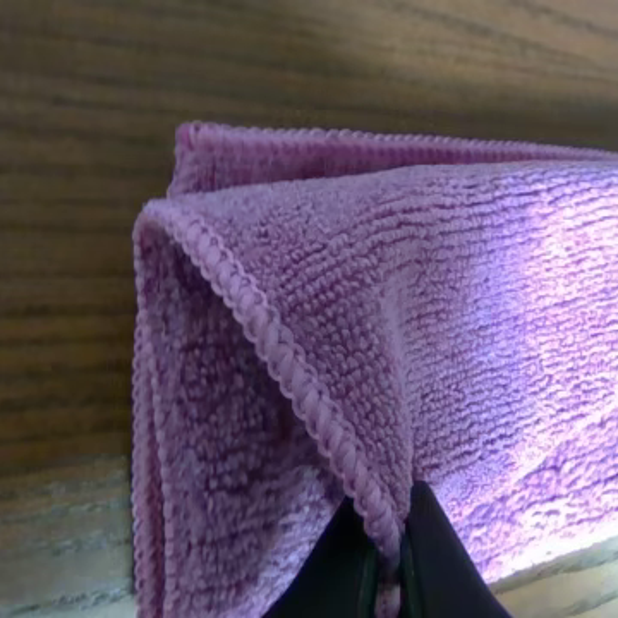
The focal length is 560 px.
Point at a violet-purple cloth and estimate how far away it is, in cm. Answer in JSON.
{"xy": [570, 332], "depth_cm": 13.6}
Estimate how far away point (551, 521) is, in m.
0.14
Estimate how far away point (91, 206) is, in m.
0.10
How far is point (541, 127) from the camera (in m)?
0.16
